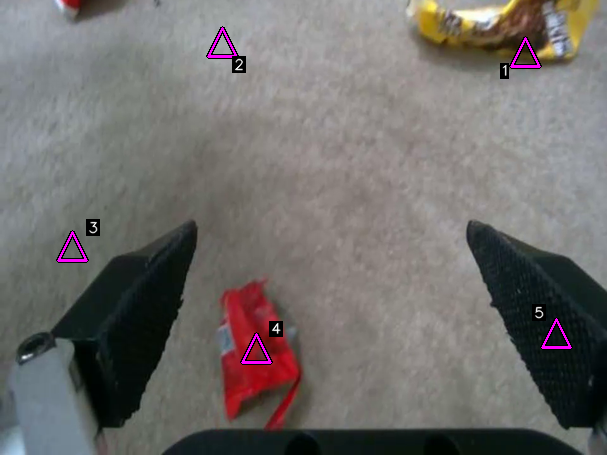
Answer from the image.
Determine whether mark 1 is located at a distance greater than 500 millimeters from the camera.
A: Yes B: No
B
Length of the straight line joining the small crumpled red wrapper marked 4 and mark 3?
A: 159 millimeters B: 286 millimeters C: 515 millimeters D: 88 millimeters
A
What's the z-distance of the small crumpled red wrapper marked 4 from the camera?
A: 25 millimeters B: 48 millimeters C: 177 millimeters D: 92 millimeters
C
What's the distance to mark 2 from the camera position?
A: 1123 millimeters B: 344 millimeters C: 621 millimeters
B
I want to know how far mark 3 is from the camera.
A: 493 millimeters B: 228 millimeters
B
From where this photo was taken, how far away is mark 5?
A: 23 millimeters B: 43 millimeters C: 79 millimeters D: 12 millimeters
C
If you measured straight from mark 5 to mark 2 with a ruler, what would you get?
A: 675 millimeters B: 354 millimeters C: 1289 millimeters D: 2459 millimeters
B
